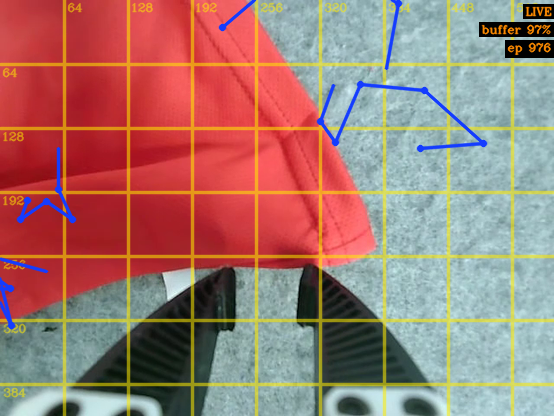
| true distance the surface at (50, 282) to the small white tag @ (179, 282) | 2 inches. |
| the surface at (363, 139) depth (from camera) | 6 inches. |
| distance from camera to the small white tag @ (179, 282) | 6 inches. |
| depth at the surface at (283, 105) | 5 inches. |
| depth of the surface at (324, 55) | 6 inches. |
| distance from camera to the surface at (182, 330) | 4 inches. |
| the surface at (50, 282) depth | 6 inches. |
